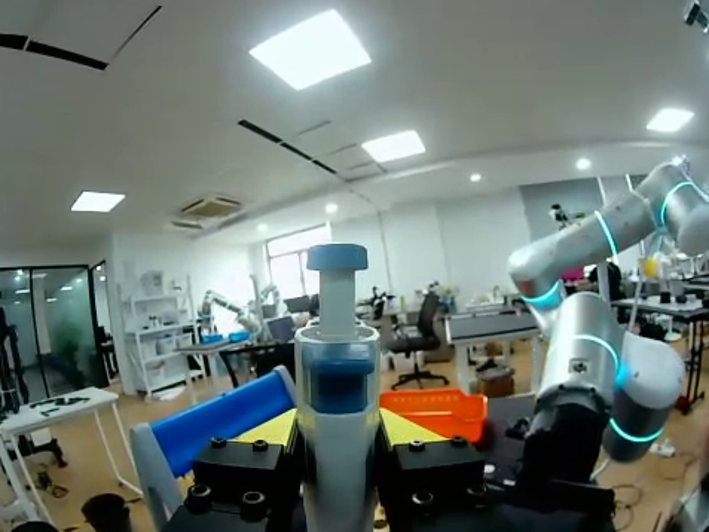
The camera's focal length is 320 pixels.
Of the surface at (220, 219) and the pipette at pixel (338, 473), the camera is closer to the pipette at pixel (338, 473).
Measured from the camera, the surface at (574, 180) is 4.68 metres away.
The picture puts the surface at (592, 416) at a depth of 0.17 metres.
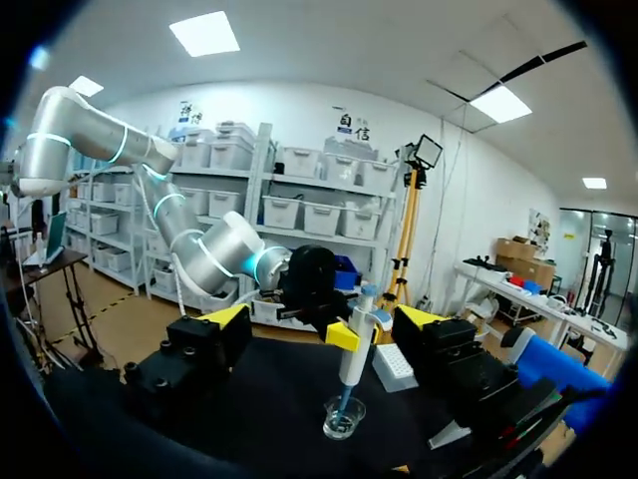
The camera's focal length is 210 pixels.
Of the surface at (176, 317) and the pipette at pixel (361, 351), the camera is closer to the pipette at pixel (361, 351).
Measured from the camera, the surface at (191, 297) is 1.64 metres away.
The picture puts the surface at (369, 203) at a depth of 1.49 metres.
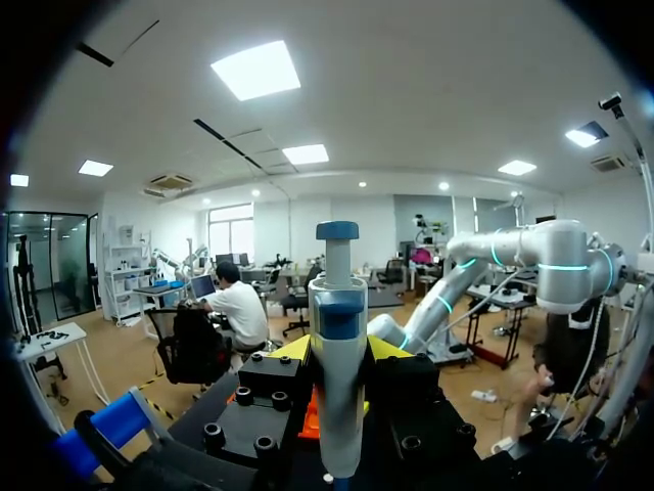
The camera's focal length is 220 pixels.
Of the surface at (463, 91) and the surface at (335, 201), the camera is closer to the surface at (463, 91).
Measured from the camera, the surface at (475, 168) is 3.17 metres away.
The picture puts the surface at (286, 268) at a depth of 4.42 metres.
